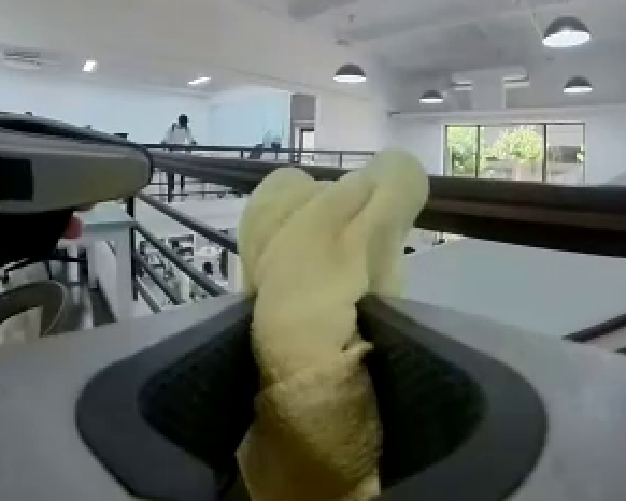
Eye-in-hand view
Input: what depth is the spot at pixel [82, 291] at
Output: 2066 mm
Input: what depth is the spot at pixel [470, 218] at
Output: 416 mm
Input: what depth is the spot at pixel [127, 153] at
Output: 145 mm
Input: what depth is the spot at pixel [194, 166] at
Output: 983 mm
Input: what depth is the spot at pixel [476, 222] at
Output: 413 mm
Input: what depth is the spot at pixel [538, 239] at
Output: 365 mm
